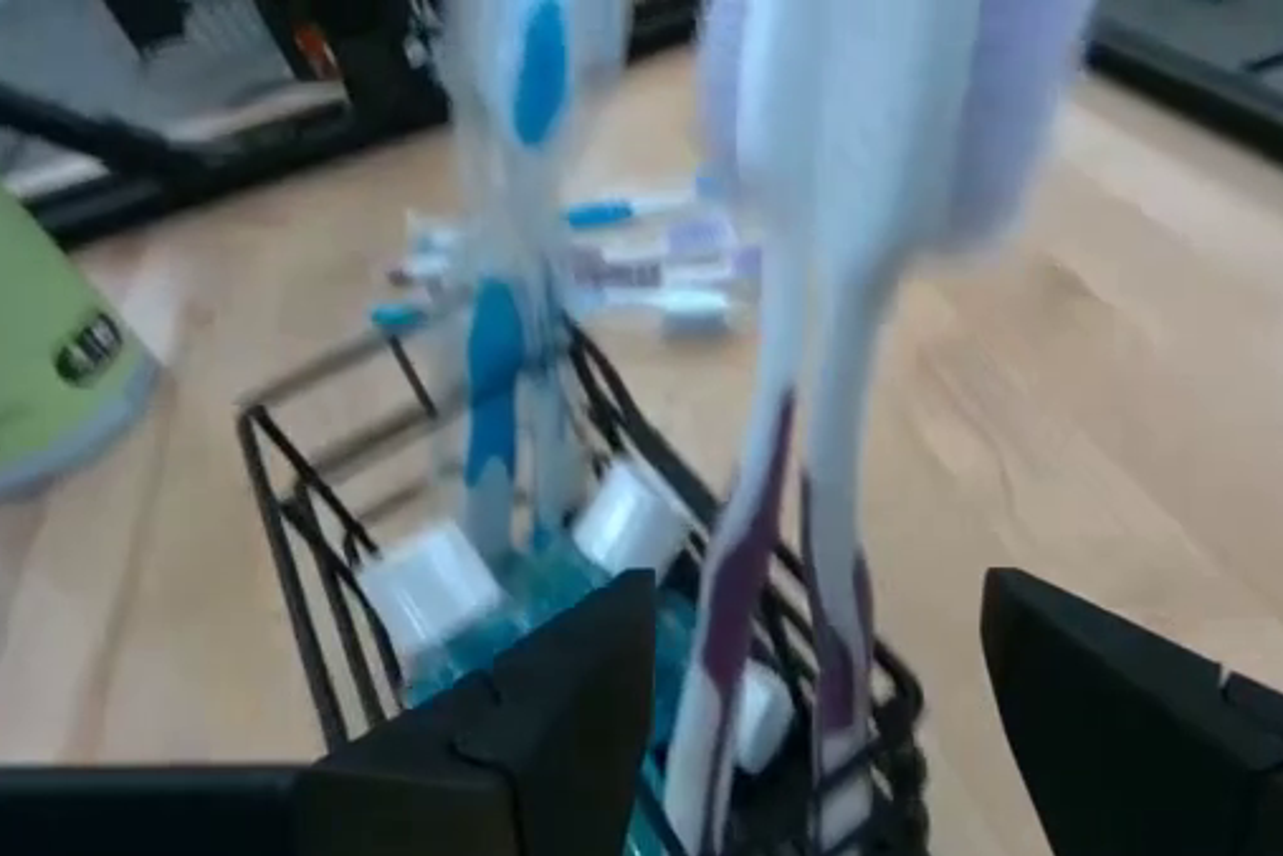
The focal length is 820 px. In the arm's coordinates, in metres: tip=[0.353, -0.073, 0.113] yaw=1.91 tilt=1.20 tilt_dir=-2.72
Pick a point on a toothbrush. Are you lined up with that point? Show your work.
Toothbrush: pixel (947, 67)
Spot straight below the gripper: (818, 599)
Gap right in the picture ≈ 0.022 m
Gap up in the picture ≈ 0.014 m
Picture right, in the arm's axes = (cos(yaw), sin(yaw)) = (cos(1.91), sin(1.91)) = (-0.333, 0.943)
Picture up, in the arm's axes = (-sin(yaw), cos(yaw)) = (-0.943, -0.333)
Move = gap right × picture right + gap up × picture up = 0.022 × (-0.333, 0.943) + 0.014 × (-0.943, -0.333) = (-0.021, 0.016) m
Goal = tip + move = (0.353, -0.073) + (-0.021, 0.016) = (0.332, -0.057) m
Distance to move = √((-0.021)² + 0.016²) = 0.026 m
Lined up (within 0.02 m)? 0.026 ≥ 0.02, so no
